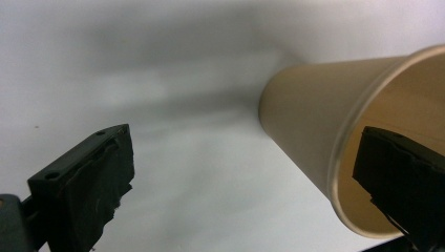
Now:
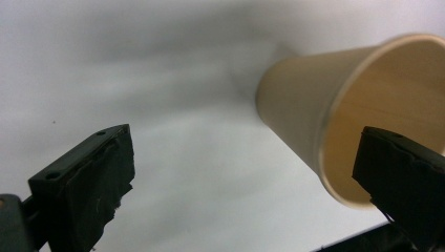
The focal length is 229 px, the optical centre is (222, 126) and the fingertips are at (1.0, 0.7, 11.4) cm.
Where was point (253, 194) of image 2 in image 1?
[252, 208]
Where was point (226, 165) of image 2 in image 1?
[226, 178]
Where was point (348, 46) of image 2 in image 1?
[359, 56]
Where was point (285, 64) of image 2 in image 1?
[292, 72]
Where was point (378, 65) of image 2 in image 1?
[401, 77]
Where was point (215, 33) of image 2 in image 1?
[219, 37]
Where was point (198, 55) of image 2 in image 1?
[200, 61]
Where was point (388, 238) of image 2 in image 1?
out of view
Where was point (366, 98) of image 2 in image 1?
[380, 112]
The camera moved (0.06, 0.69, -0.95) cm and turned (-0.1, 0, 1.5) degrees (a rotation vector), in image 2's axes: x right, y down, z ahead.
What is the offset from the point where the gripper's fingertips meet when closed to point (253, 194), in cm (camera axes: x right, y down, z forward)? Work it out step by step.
Match in image 1: (252, 208)
Lens distortion: small
With the camera's turn undone = (252, 208) rotated by (0.1, 0, -1.5) degrees = (254, 207)
Parallax in y = 207 - 194 = 13 px
Pixels from centre = 207 - 126 = 81 px
Depth = (focal length * move down - pixels from centre * move ahead) / parallax = (229 * 0.69 - 81 * (-0.95)) / 13 = (158.01 - (-76.95)) / 13 = 234.96 / 13 = 18.1 cm
Right of the camera = (x - centre x) * depth / focal length = (253 - 222) * 18.1 / 229 = 2.5 cm
Down from the camera = (y - centre y) * depth / focal length = (194 - 126) * 18.1 / 229 = 5.4 cm
Offset = (right, down, depth) - fingertips = (2.5, 5.4, 18.1) - (1.0, 0.7, 11.4) = (1.5, 4.7, 6.7) cm
Is that point where the fingertips would close? no
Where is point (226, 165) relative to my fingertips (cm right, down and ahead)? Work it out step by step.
Match in image 1: (226, 178)
Lens distortion: small
With the camera's turn undone = (226, 178) rotated by (0.1, 0, -1.5) degrees = (227, 177)
Parallax in y = 177 - 165 = 12 px
Pixels from centre = 177 - 126 = 51 px
Depth = (focal length * move down - pixels from centre * move ahead) / parallax = (229 * 0.69 - 51 * (-0.95)) / 12 = (158.01 - (-48.45)) / 12 = 206.46 / 12 = 17.2 cm
Right of the camera = (x - centre x) * depth / focal length = (226 - 222) * 17.2 / 229 = 0.3 cm
Down from the camera = (y - centre y) * depth / focal length = (165 - 126) * 17.2 / 229 = 2.9 cm
Offset = (right, down, depth) - fingertips = (0.3, 2.9, 17.2) - (1.0, 0.7, 11.4) = (-0.7, 2.2, 5.8) cm
Is that point where the fingertips would close? no
